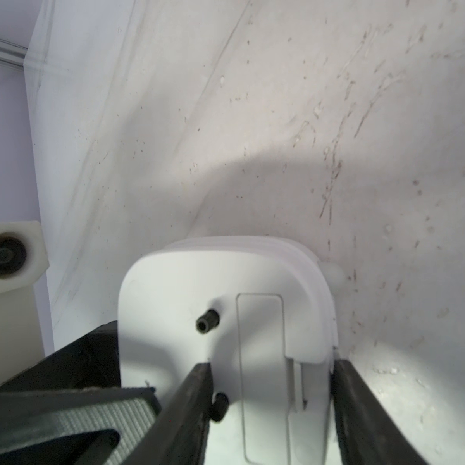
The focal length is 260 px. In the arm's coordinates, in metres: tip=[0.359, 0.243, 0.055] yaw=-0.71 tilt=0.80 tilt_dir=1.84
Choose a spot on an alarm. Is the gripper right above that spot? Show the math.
Alarm: pixel (175, 306)
Spot straight below the gripper: (271, 375)
Gap right in the image ≈ -0.034 m
Gap up in the image ≈ 0.021 m
Image right, in the arm's axes = (cos(yaw), sin(yaw)) = (cos(-0.71), sin(-0.71)) = (0.758, -0.652)
Image up, in the arm's axes = (-sin(yaw), cos(yaw)) = (0.652, 0.758)
Move = gap right * image right + gap up * image up = -0.034 * (0.758, -0.652) + 0.021 * (0.652, 0.758) = (-0.012, 0.038) m
Goal = tip + move = (0.359, 0.243) + (-0.012, 0.038) = (0.347, 0.281) m
Length of the move = sqrt((-0.012)^2 + 0.038^2) = 0.040 m
Lined up (within 0.02 m)? 0.040 >= 0.02, so no
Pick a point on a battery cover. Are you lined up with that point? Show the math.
Battery cover: pixel (260, 342)
Spot straight below the gripper: (271, 375)
Gap right in the image ≈ 0.000 m
Gap up in the image ≈ 0.013 m
Image right, in the arm's axes = (cos(yaw), sin(yaw)) = (cos(-0.71), sin(-0.71)) = (0.758, -0.652)
Image up, in the arm's axes = (-sin(yaw), cos(yaw)) = (0.652, 0.758)
Move = gap right * image right + gap up * image up = 0.000 * (0.758, -0.652) + 0.013 * (0.652, 0.758) = (0.008, 0.010) m
Goal = tip + move = (0.359, 0.243) + (0.008, 0.010) = (0.367, 0.253) m
Length of the move = sqrt(0.008^2 + 0.010^2) = 0.013 m
Lined up (within 0.02 m)? 0.013 < 0.02, so yes
